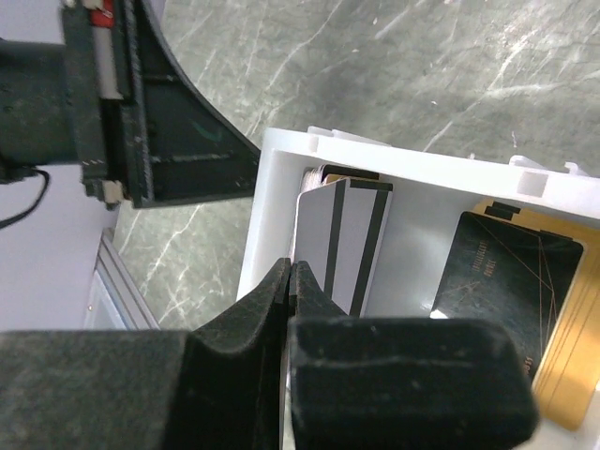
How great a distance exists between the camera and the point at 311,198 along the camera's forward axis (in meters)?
0.15

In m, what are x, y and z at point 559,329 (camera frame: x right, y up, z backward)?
(0.109, -0.047, -0.158)

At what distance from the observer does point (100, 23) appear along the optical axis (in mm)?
150

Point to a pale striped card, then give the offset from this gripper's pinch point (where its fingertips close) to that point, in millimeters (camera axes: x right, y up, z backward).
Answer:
[342,239], offset (21, 8, -38)

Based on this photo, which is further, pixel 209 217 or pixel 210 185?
pixel 209 217

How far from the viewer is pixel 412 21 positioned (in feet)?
0.71

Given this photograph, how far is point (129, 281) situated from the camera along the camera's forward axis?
500mm

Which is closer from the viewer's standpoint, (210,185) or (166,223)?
(210,185)

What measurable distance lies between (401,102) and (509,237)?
100 millimetres

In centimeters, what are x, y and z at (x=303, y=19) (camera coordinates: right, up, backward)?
(-0.3, 15.2, -27.5)

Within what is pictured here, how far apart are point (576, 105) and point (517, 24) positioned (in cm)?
5.0

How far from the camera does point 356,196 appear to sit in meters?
0.19

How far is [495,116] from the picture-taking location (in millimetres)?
185

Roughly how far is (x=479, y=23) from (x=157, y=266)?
0.40 metres

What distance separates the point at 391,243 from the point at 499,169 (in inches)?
4.66

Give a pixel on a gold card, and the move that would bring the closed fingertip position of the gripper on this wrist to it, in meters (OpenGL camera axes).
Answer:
(563,352), offset (0.114, -0.039, -0.008)

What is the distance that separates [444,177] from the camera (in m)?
0.12

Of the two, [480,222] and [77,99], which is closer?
[77,99]

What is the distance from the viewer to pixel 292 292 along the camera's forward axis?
10.6cm
